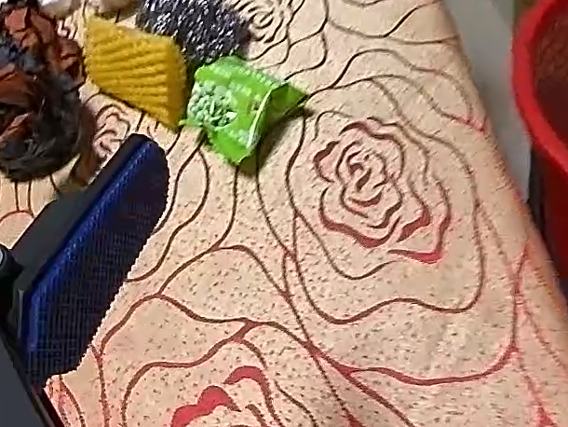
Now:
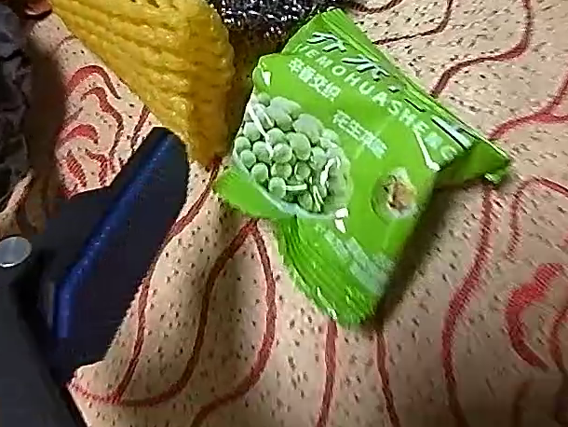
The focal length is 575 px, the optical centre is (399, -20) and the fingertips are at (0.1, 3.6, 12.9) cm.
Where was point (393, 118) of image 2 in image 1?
[253, 79]
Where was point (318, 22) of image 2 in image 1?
[223, 59]
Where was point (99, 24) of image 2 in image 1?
[116, 70]
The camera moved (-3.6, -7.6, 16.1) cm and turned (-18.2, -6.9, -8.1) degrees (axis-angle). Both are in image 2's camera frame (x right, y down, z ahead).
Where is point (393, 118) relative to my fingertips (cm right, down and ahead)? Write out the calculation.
Match in image 1: (253, 79)
Lens distortion: small
With the camera's turn undone = (253, 79) rotated by (18.2, 6.9, 8.1) degrees = (326, -121)
Disparity in y = -121 − 118 = -239 px
Pixels from centre = -121 − (-20) = -101 px
Depth = (focal length × move down − pixels from centre × move ahead) / disparity = (575 × (-7.6) − (-101) × 16.1) / (-239) = (-4370 − (-1626.1)) / (-239) = -2743.9 / (-239) = 11.5 cm
Right of the camera = (x − centre x) × depth / focal length = (393 − 399) × 11.5 / 575 = -0.1 cm
Down from the camera = (y − centre y) × depth / focal length = (118 − (-20)) × 11.5 / 575 = 2.8 cm
From the fingertips = (right, down, depth) − fingertips = (-0.1, 2.8, 11.5) − (0.1, 3.6, 12.9) = (-0.2, -0.8, -1.4) cm
Between the fingers? maybe
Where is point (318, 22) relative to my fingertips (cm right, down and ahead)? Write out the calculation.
Match in image 1: (223, 59)
Lens distortion: small
With the camera's turn undone = (223, 59) rotated by (18.2, 6.9, 8.1) degrees = (299, -145)
Disparity in y = -145 − 22 = -167 px
Pixels from centre = -145 − (-20) = -125 px
Depth = (focal length × move down − pixels from centre × move ahead) / disparity = (575 × (-7.6) − (-125) × 16.1) / (-167) = (-4370 − (-2012.5)) / (-167) = -2357.5 / (-167) = 14.1 cm
Right of the camera = (x − centre x) × depth / focal length = (318 − 399) × 14.1 / 575 = -2.0 cm
Down from the camera = (y − centre y) × depth / focal length = (22 − (-20)) × 14.1 / 575 = 1.0 cm
From the fingertips = (right, down, depth) − fingertips = (-2.0, 1.0, 14.1) − (0.1, 3.6, 12.9) = (-2.1, -2.6, 1.2) cm
Between the fingers? no
